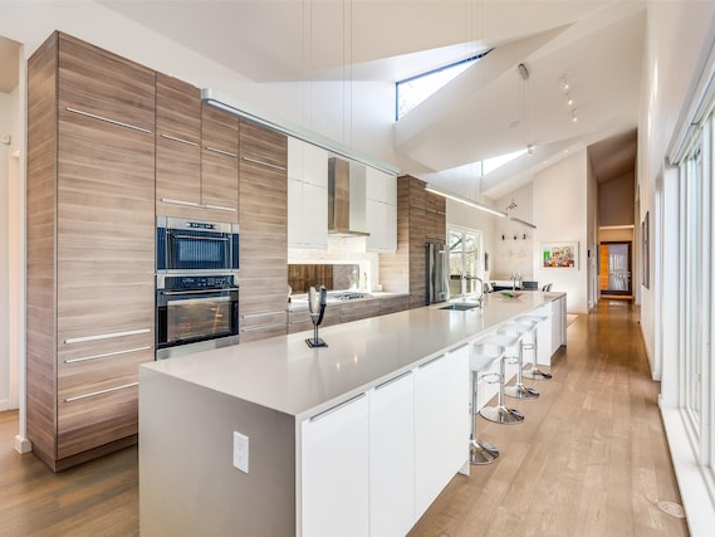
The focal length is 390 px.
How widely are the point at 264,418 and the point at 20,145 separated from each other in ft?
9.40

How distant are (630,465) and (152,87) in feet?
13.6

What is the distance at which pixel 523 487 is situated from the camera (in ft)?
7.35

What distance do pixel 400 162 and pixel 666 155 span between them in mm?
4177

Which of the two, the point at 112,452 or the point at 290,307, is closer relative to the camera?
the point at 112,452

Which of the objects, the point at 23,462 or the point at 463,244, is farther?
the point at 463,244

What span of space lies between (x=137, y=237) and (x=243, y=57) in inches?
82.7

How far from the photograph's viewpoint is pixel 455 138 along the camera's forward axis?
6452 mm

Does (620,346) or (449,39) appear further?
(620,346)

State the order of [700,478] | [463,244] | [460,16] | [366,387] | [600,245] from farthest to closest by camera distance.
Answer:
[600,245]
[463,244]
[460,16]
[700,478]
[366,387]

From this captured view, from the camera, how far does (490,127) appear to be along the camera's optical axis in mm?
6120

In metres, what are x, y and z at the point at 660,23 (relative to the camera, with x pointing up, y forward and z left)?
(2.07, 3.20, -2.56)

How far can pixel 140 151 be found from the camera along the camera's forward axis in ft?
9.03

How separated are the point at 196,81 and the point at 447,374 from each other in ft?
11.6

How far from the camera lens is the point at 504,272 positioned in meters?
12.8

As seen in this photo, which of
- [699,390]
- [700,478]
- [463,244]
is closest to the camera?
[700,478]

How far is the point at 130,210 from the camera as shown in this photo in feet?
8.89

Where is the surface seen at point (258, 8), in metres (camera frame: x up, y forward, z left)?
(1.97, 2.95, 0.75)

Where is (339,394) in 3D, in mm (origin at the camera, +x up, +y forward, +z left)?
(-420, 1293, 57)

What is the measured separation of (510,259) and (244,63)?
428 inches

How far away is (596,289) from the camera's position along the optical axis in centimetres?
1254

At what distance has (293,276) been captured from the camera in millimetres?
4803

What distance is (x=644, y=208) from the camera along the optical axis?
245 inches
